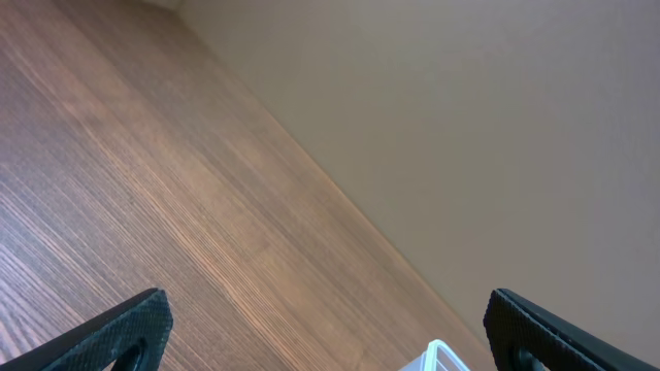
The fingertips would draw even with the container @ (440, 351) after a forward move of 13.6 centimetres.
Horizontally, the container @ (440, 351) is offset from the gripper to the right.
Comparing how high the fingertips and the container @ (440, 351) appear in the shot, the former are higher.
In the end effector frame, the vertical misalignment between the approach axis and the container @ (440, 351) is 19.7 centimetres down.
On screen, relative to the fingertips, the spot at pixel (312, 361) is lower.
